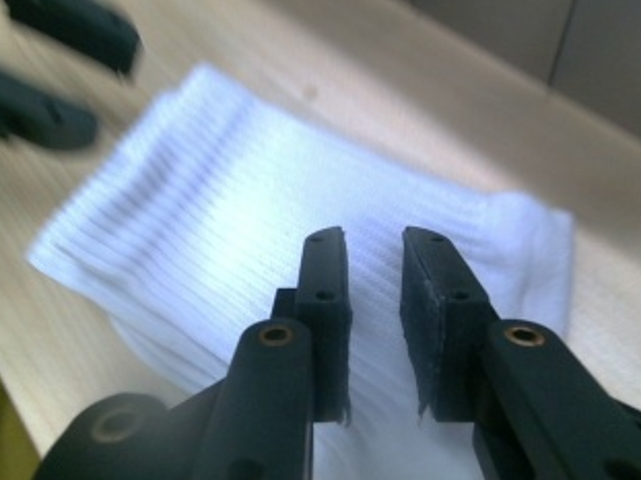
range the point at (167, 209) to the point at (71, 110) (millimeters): 38
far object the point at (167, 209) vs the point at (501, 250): point at (167, 209)
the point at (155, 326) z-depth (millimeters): 131
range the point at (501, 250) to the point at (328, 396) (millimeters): 59
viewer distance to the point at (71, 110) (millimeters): 126
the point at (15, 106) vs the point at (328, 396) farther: point at (15, 106)
